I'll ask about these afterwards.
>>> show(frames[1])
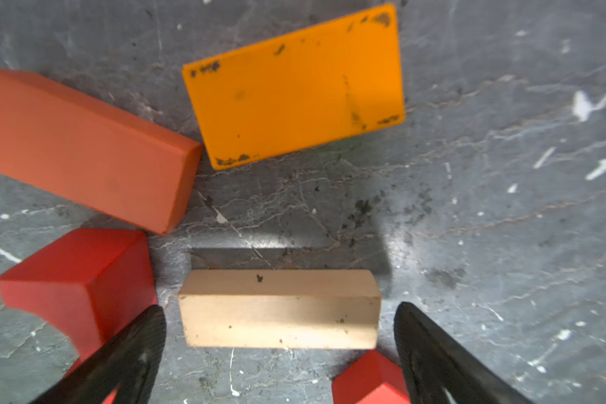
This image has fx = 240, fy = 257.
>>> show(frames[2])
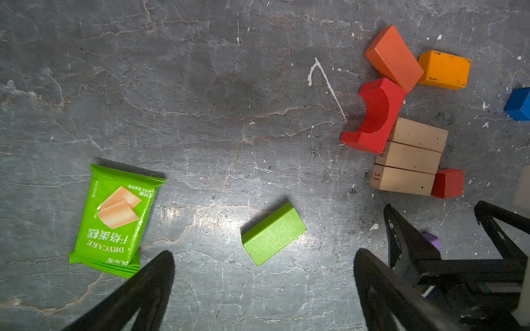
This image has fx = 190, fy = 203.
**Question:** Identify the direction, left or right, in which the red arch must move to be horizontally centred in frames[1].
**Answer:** right

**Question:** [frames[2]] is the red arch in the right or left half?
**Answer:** right

